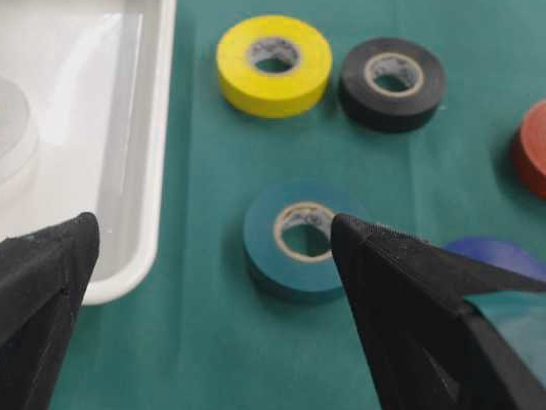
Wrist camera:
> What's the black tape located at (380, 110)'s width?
approx. 64 millimeters
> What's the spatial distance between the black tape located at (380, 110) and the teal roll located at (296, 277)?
approx. 128 millimeters
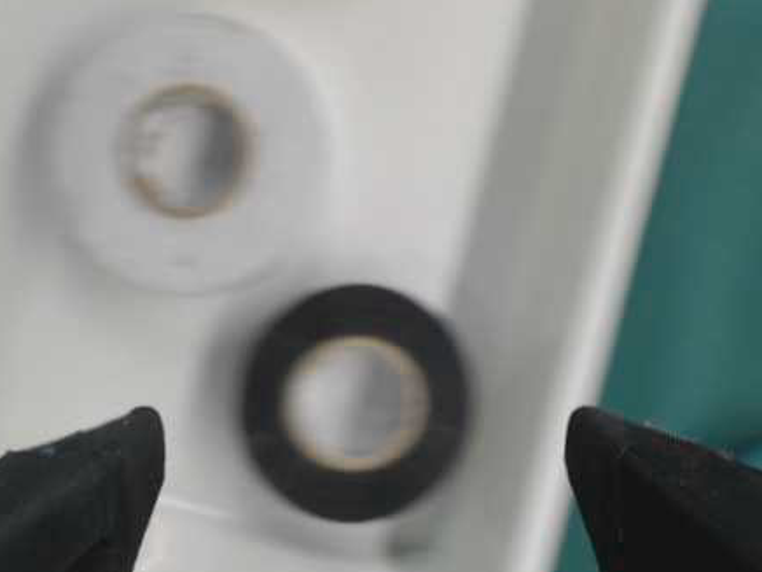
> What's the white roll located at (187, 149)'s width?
approx. 73 millimeters
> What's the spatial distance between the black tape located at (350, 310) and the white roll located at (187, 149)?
approx. 66 millimeters
